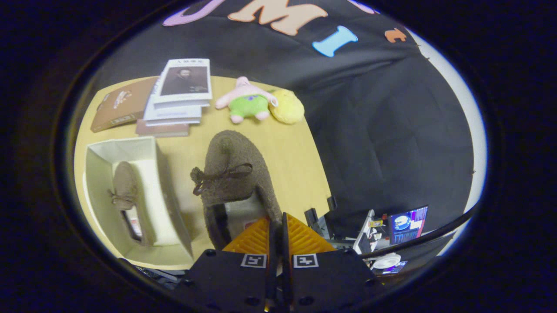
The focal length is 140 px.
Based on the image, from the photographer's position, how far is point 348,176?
3.565 feet

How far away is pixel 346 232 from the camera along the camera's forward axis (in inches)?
52.71

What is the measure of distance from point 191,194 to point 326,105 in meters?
1.162

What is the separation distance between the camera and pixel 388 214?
2.793 feet

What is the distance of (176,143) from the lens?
0.336m

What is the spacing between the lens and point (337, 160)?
112.7cm

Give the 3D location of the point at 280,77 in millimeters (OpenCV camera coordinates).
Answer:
(-10, -608, 746)

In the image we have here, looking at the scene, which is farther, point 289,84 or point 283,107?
point 289,84

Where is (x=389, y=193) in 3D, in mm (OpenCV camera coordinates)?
(840, 278, 856)

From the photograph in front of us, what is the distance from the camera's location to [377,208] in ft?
3.148

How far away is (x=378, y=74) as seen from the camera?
67.6 centimetres

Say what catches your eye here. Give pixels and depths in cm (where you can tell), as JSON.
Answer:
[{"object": "single open storage box", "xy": [163, 183]}, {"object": "worktop", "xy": [286, 152], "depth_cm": 59.1}]

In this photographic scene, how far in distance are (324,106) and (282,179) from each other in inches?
35.49

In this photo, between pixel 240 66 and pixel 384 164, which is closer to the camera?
pixel 240 66

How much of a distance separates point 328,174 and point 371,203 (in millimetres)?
498

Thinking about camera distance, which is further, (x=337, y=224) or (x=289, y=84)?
(x=337, y=224)

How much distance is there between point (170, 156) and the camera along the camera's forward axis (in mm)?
317

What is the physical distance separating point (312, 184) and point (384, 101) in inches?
33.91
